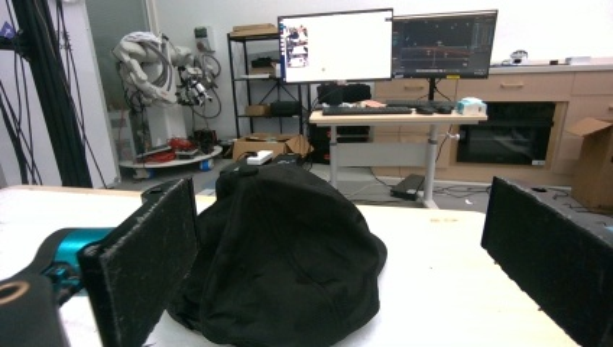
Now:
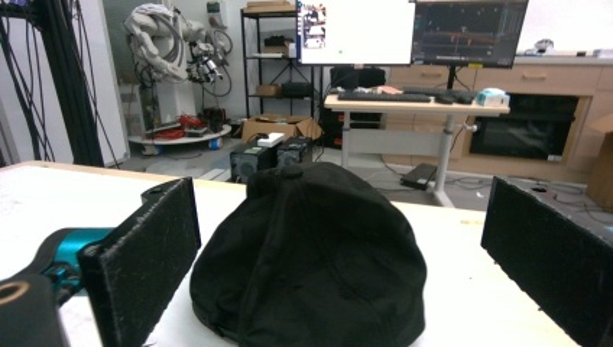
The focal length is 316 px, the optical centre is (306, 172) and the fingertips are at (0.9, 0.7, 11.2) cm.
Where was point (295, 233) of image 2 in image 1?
[252, 226]
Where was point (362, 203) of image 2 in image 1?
[314, 196]
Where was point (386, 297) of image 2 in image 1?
[339, 280]
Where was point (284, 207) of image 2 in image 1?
[240, 201]
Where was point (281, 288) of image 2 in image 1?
[241, 277]
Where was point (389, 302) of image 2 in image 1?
[341, 285]
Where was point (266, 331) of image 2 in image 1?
[225, 315]
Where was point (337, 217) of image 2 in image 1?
[292, 210]
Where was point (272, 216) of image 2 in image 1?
[230, 210]
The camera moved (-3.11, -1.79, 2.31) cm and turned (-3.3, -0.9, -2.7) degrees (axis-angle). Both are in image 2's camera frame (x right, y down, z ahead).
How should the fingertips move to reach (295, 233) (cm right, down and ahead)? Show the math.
In image 1: (252, 226)
Lens distortion: small
With the camera's turn undone = (252, 226) rotated by (3.3, 0.9, 2.7) degrees = (255, 205)
Parallax in x = 255 − 295 = -40 px
Pixels from centre = 255 − 306 = -51 px
Depth = (focal length × move right − pixels from centre × move ahead) ÷ parallax = (316 × (-3.11) − (-51) × 2.31) ÷ (-40) = (-982.76 − (-117.81)) ÷ (-40) = -864.95 ÷ (-40) = 21.6 cm
Right of the camera = (x − centre x) × depth ÷ focal length = (295 − 306) × 21.6 ÷ 316 = -0.8 cm
Down from the camera = (y − centre y) × depth ÷ focal length = (233 − 172) × 21.6 ÷ 316 = 4.2 cm
Offset = (right, down, depth) − fingertips = (-0.8, 4.2, 21.6) − (0.9, 0.7, 11.2) = (-1.7, 3.5, 10.4) cm
Between the fingers? no
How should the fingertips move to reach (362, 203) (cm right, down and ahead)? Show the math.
In image 1: (314, 196)
Lens distortion: small
With the camera's turn undone = (314, 196) rotated by (3.3, 0.9, 2.7) degrees = (318, 178)
Parallax in x = 318 − 362 = -44 px
Pixels from centre = 318 − 306 = 12 px
Depth = (focal length × move right − pixels from centre × move ahead) ÷ parallax = (316 × (-3.11) − 12 × 2.31) ÷ (-44) = (-982.76 − 27.72) ÷ (-44) = -1010.48 ÷ (-44) = 23.0 cm
Right of the camera = (x − centre x) × depth ÷ focal length = (362 − 306) × 23.0 ÷ 316 = 4.1 cm
Down from the camera = (y − centre y) × depth ÷ focal length = (203 − 172) × 23.0 ÷ 316 = 2.3 cm
Offset = (right, down, depth) − fingertips = (4.1, 2.3, 23.0) − (0.9, 0.7, 11.2) = (3.2, 1.6, 11.8) cm
Between the fingers? no
